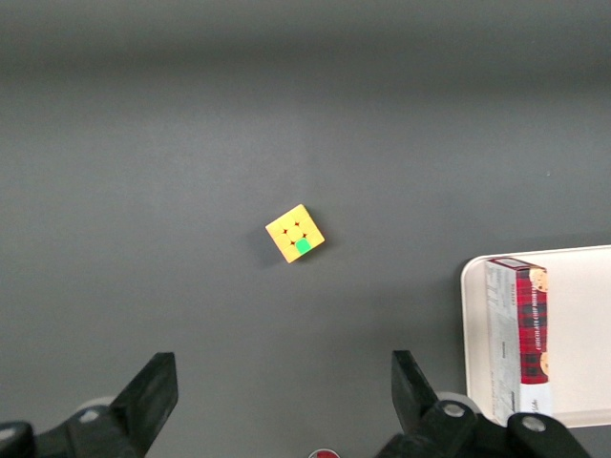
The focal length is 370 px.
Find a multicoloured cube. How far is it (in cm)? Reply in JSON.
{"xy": [296, 234], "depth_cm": 47.6}
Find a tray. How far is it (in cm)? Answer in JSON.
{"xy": [578, 271], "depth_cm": 53.4}
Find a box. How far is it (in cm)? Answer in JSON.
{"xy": [516, 283], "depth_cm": 45.0}
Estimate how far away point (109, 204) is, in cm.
52.2
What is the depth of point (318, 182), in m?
0.524
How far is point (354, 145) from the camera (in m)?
0.521
